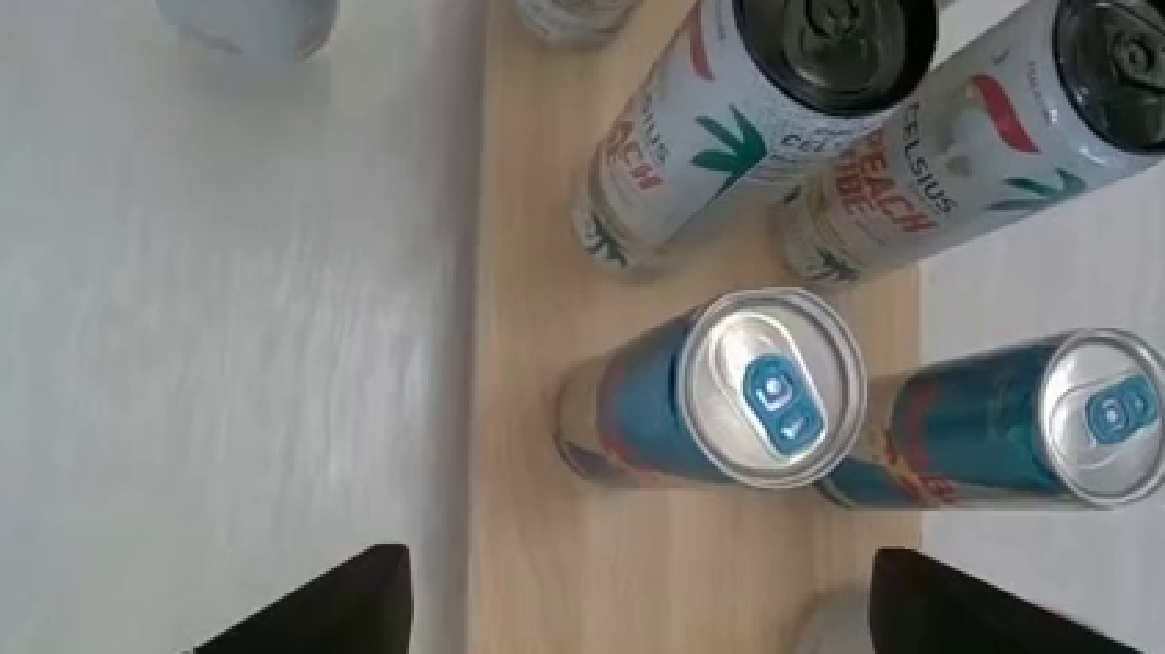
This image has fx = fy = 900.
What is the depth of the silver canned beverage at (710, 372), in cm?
22.9
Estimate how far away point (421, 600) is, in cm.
37.0
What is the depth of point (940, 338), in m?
0.449
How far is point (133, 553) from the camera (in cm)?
34.9
